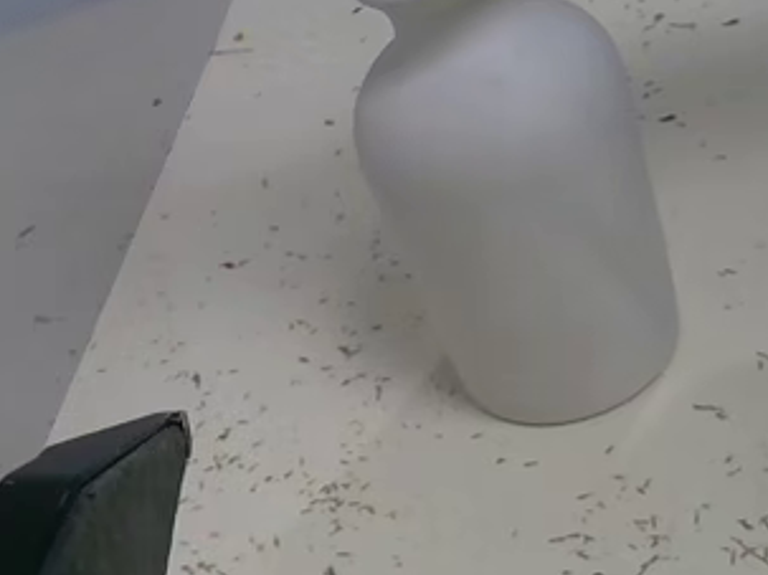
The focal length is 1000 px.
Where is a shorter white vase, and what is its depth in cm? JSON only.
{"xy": [498, 130], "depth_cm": 23.5}
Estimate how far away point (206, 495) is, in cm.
33.3
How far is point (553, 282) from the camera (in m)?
0.26
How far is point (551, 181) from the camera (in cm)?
24.4
